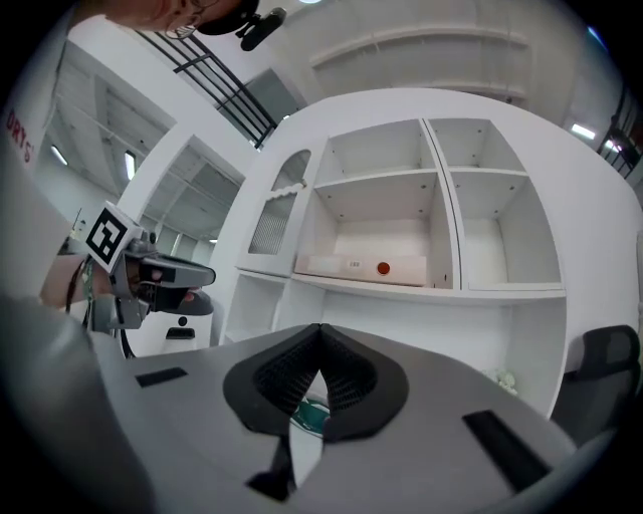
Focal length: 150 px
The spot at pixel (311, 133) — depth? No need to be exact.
46 in or so.

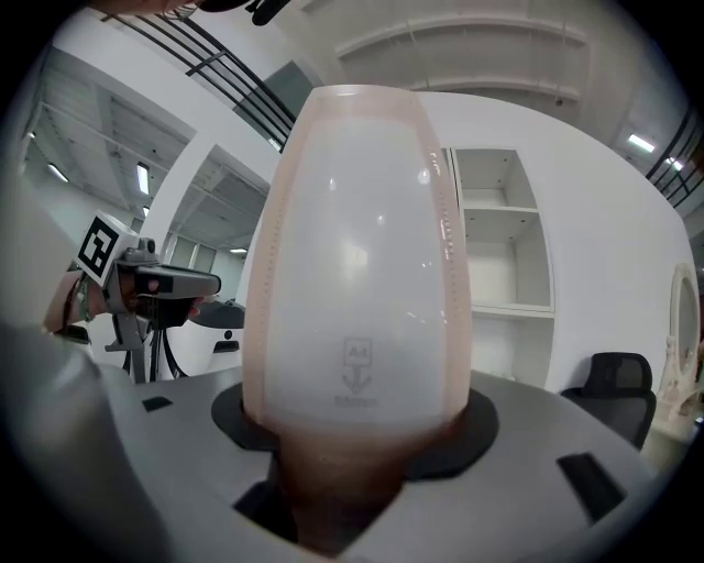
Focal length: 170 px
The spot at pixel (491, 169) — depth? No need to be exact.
20 in or so.

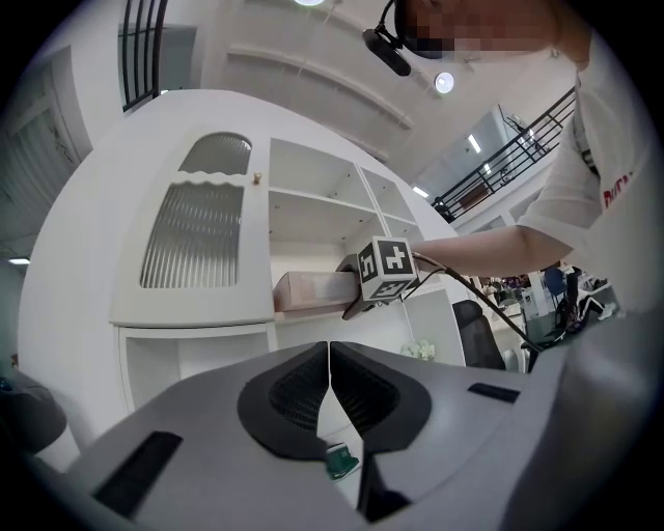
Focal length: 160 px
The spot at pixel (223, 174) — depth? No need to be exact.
12 in or so.

